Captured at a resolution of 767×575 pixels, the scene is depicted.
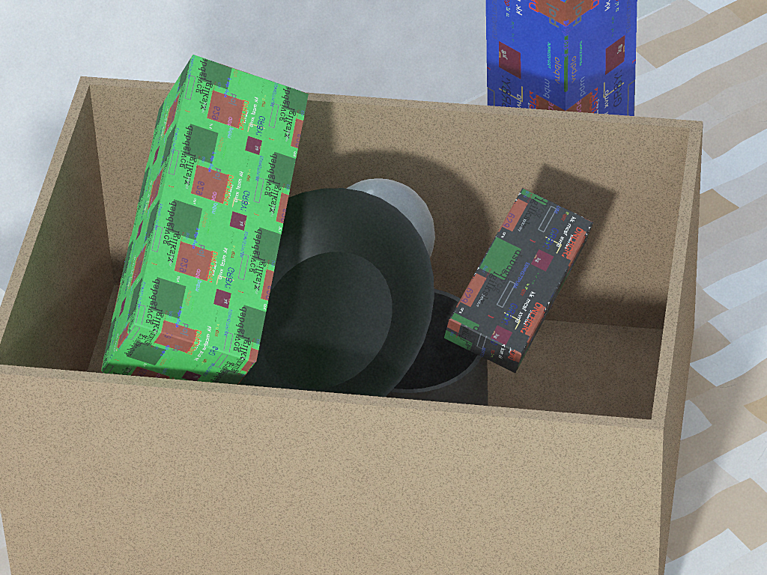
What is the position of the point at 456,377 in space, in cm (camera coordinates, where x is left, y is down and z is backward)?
(-4.2, 5.2, -187.8)

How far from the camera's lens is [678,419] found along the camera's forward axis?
1.93m

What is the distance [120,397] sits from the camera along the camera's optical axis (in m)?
1.80

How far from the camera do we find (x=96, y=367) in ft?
6.71

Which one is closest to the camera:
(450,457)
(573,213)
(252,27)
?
(450,457)

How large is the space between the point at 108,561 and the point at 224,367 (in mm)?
163

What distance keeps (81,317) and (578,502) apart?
37.6 centimetres

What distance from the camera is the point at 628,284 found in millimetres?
2030

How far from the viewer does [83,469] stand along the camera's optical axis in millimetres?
1846

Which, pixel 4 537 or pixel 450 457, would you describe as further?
pixel 4 537

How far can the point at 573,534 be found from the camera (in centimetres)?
182.0

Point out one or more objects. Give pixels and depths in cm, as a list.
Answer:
- box [207, 227]: 182.4 cm

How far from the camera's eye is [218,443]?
181.4cm

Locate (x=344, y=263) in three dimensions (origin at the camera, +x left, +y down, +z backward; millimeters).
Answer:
(23, -14, -1896)

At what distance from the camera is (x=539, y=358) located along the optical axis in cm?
203.7

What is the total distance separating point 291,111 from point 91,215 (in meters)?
0.20

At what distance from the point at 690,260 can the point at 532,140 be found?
12.2 centimetres

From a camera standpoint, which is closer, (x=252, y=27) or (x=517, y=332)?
(x=517, y=332)
